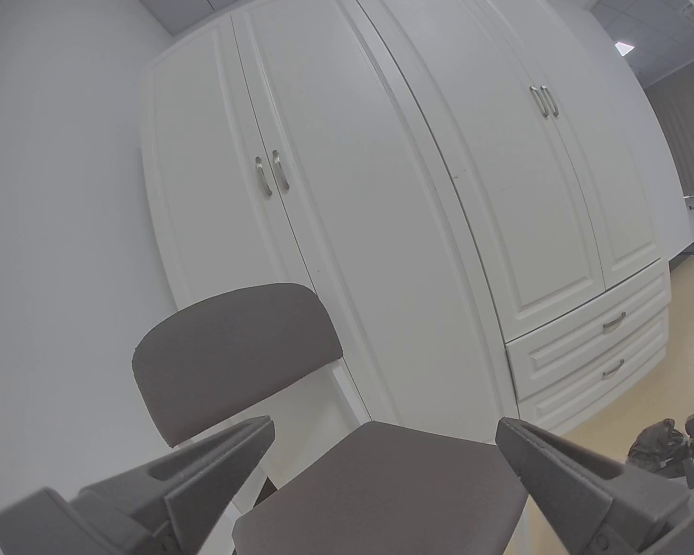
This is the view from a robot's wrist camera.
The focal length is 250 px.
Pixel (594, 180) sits 49.5 centimeters from the camera.
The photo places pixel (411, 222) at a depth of 56.0 centimeters.
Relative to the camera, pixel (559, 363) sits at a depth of 51.3 centimeters.
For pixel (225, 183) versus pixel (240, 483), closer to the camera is pixel (240, 483).
